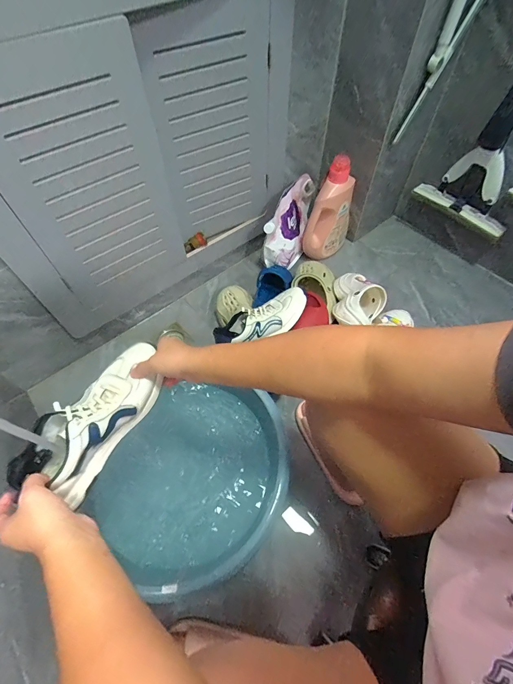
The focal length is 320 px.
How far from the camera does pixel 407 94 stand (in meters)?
0.979

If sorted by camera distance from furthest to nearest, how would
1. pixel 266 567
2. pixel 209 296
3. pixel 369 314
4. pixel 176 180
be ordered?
pixel 209 296
pixel 369 314
pixel 176 180
pixel 266 567

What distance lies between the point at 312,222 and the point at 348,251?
24.1cm

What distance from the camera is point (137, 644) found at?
0.252m

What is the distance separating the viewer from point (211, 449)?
2.528 feet

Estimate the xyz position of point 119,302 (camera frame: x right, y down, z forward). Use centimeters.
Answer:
(-39.2, -11.3, 93.2)

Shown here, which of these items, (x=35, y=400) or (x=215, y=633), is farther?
(x=35, y=400)

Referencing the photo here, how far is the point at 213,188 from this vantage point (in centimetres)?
94.1

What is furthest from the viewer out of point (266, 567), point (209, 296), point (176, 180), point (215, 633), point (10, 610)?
point (209, 296)

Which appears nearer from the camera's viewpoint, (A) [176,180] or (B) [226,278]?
(A) [176,180]

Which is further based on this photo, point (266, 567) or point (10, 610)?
point (266, 567)

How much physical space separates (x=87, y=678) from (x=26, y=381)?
836mm

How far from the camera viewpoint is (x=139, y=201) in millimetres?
772

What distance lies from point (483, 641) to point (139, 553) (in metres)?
0.622

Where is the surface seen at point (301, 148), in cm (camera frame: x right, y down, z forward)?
(14.5, -62.2, 104.3)

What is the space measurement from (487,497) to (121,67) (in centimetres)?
82.0

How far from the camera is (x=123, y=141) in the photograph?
66.7cm

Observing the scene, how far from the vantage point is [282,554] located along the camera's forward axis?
28.17 inches

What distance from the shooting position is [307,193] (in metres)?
1.119

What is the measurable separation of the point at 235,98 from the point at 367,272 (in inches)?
28.07

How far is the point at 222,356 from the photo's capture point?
41.6 centimetres

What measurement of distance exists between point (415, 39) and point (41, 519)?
42.75 inches

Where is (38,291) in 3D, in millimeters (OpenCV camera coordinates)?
(-502, -117, 746)
